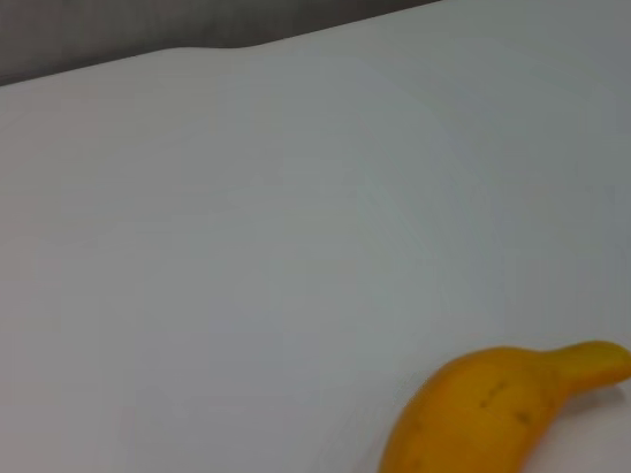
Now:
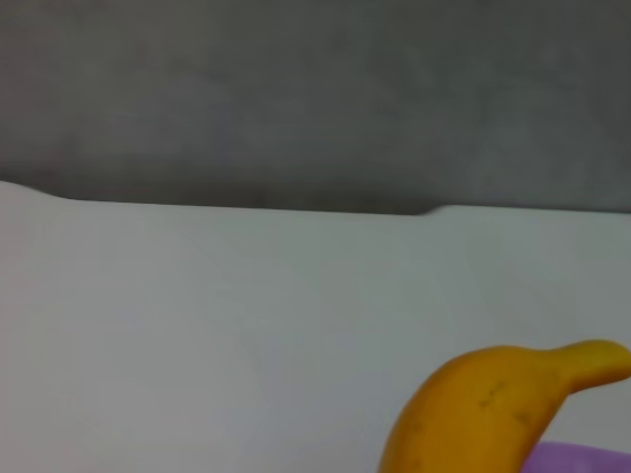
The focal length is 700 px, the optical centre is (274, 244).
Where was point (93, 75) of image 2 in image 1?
out of view
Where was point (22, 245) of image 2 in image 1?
[253, 113]
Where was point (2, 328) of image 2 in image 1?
[271, 203]
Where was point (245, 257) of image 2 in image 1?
[502, 59]
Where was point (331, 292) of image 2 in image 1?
[627, 71]
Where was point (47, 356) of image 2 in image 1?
[330, 221]
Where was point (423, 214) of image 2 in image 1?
out of view
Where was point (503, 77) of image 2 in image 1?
out of view
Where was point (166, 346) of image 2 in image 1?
[455, 181]
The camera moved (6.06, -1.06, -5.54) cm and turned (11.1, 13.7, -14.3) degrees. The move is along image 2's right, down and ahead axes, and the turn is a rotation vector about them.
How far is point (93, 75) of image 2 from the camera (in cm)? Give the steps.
Same point in image 1: out of view, so can't triangulate
Estimated depth ≈ 45.3 cm
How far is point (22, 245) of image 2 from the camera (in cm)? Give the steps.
Same point in image 1: (253, 113)
Lens distortion: small
Without the rotation = (253, 113) rotated by (-11.1, -13.7, 14.3) degrees = (101, 225)
Parallax in x = 101 − 22 = 79 px
Pixels from centre = 101 − 274 = -173 px
Depth = (focal length × move right − pixels from centre × move ahead) ÷ parallax = (700 × 6.06 − (-173) × (-5.54)) ÷ 79 = (4242 − 958.42) ÷ 79 = 3283.58 ÷ 79 = 41.6 cm
